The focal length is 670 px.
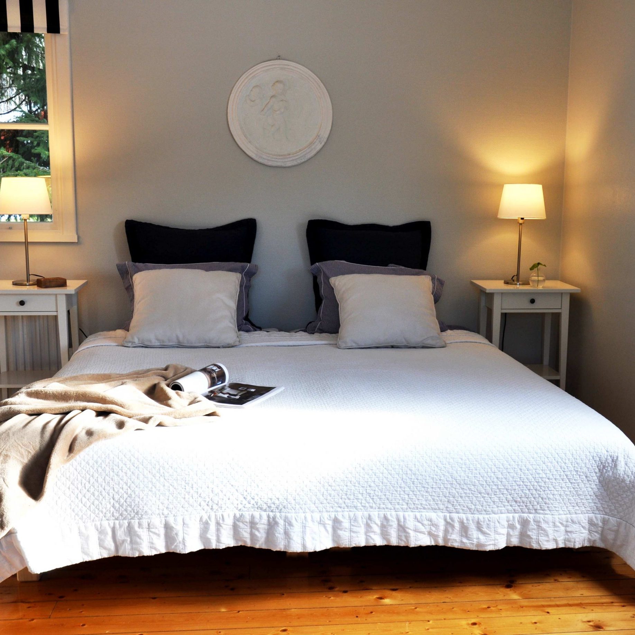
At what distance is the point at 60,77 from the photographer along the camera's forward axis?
3654 millimetres

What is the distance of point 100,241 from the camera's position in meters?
3.81

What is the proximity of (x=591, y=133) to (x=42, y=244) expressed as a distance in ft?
10.2

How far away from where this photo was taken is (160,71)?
12.2ft

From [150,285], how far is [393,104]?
1745mm

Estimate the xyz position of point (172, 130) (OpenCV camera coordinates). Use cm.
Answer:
(-82, -105, 375)

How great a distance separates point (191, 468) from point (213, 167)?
7.43 feet

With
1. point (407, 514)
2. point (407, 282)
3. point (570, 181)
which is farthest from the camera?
point (570, 181)

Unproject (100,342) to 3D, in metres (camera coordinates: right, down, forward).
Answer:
(-1.04, 0.12, 3.19)

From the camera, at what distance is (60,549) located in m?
1.90

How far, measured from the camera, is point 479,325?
3.97 m

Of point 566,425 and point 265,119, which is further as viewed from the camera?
point 265,119

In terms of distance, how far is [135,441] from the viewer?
1.99 metres

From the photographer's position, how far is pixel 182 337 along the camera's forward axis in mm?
3125

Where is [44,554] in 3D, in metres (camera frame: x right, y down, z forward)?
(-0.77, 0.67, 1.88)

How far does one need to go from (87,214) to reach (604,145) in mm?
2840

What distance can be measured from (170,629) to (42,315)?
229 cm

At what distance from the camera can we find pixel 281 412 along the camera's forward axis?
86.4 inches

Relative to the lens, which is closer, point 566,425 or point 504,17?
point 566,425

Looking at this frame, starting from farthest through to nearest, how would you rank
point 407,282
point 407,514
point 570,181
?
point 570,181
point 407,282
point 407,514

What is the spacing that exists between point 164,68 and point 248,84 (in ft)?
1.55

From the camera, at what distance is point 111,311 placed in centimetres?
387

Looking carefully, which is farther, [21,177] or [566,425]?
[21,177]
